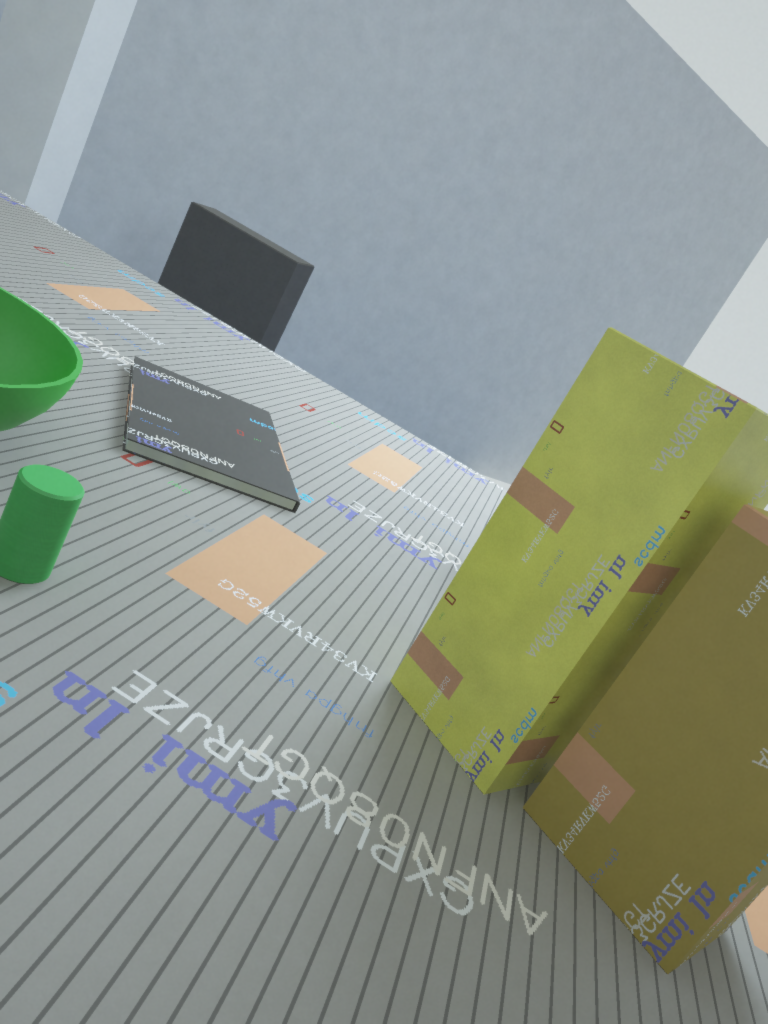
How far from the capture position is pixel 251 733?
12.66 inches

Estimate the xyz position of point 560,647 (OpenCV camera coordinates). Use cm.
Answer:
(7.6, 5.9, 34.6)

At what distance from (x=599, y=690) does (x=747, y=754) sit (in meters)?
0.077

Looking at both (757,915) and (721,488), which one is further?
(757,915)

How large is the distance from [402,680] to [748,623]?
0.168m

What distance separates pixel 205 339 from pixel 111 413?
324 mm

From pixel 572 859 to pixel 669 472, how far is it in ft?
0.569

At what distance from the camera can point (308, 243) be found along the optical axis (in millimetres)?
3789

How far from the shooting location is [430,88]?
3.660 meters

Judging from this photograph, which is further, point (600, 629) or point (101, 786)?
point (600, 629)

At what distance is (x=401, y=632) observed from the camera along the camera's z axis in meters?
0.468

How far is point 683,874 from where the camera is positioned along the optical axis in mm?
318

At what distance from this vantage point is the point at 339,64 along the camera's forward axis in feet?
11.238

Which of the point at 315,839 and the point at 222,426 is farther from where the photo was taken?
the point at 222,426

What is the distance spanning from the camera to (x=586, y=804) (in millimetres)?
349

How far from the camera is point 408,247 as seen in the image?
4.041 m

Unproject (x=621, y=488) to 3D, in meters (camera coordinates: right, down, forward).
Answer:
(0.099, -0.010, 0.335)
